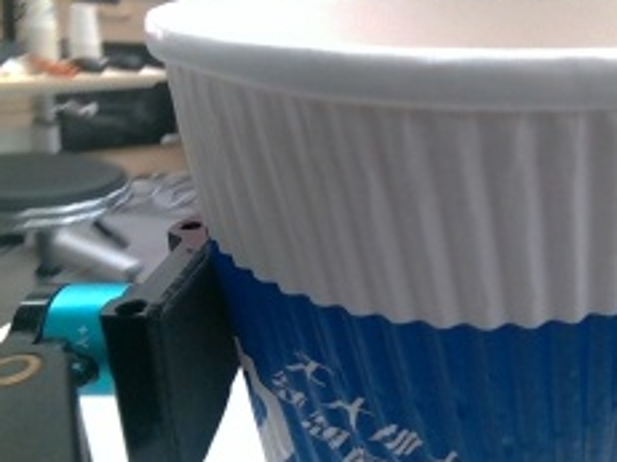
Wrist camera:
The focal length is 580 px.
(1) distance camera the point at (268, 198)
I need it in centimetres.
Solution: 6
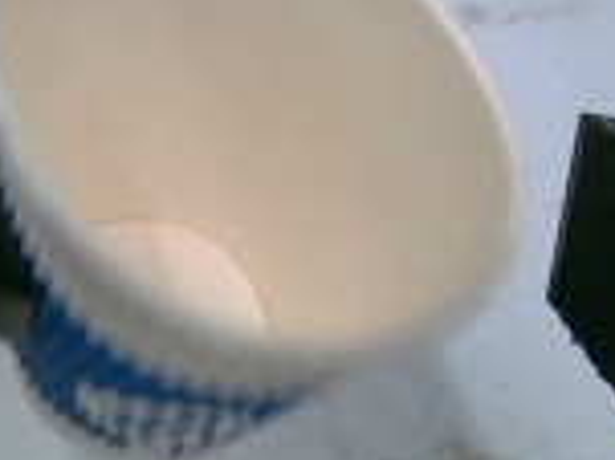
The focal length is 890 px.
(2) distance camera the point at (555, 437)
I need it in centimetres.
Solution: 28
